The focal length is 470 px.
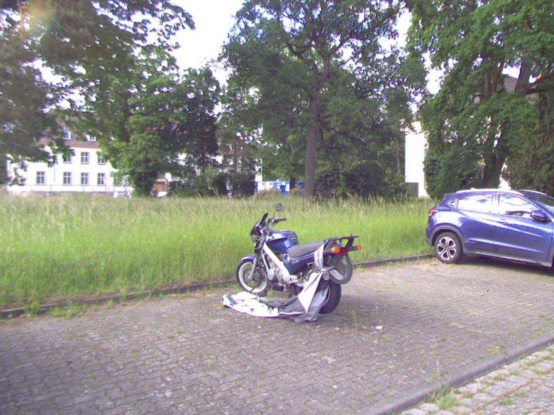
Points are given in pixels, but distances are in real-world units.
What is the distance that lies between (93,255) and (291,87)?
667 inches

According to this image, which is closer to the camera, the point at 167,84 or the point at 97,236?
the point at 97,236

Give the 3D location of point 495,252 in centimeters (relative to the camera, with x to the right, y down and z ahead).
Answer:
(432, 86, 908)

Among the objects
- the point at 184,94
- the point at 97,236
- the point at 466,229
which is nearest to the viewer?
the point at 97,236

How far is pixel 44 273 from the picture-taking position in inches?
263

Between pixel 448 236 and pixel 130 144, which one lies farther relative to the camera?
pixel 130 144

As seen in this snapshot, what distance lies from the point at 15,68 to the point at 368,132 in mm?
20513

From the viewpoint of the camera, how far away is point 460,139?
29.7 m

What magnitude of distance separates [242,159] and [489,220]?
133 feet

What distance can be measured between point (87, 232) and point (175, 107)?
5032cm

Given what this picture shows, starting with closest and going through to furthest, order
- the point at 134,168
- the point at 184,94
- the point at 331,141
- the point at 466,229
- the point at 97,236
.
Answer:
1. the point at 97,236
2. the point at 466,229
3. the point at 331,141
4. the point at 134,168
5. the point at 184,94

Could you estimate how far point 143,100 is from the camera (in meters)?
49.3

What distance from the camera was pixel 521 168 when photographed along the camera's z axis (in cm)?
4428

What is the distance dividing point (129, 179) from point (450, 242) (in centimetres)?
4651

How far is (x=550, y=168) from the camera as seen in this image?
140 ft

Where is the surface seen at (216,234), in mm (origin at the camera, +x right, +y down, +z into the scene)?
(-1104, 473, 9004)

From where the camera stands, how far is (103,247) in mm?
7529

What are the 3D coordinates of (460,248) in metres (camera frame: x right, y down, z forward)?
(3.86, 0.83, 9.69)

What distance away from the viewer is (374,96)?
82.5ft

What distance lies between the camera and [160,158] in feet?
156

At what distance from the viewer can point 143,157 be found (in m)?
48.5

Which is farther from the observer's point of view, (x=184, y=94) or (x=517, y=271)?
(x=184, y=94)

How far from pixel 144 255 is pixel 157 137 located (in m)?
41.7
